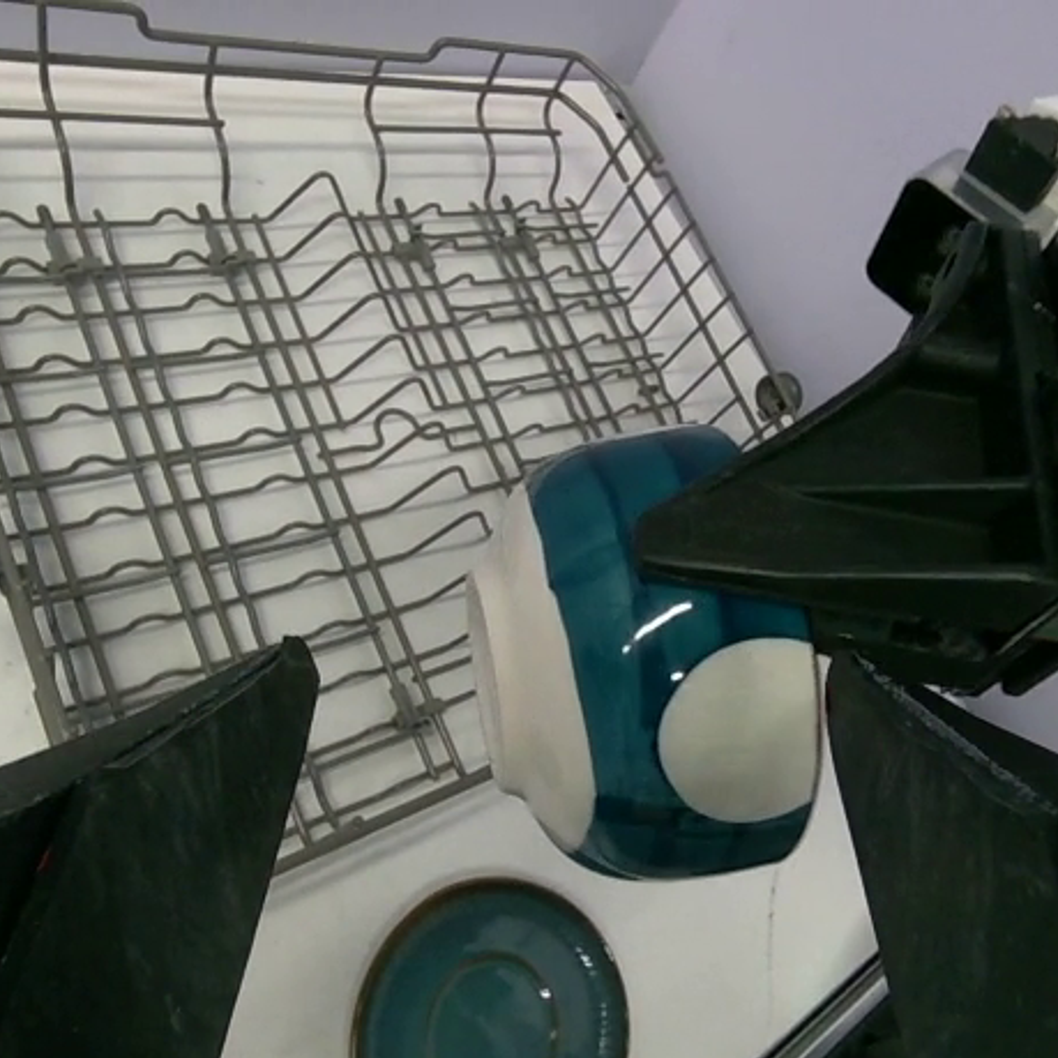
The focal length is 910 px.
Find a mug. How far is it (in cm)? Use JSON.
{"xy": [648, 708], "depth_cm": 18.0}
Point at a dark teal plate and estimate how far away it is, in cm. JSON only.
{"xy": [492, 996], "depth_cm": 43.9}
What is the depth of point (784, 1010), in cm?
51.6
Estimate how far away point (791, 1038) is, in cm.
51.1
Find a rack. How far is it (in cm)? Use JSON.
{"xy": [261, 305], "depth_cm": 52.7}
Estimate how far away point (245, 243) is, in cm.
54.1
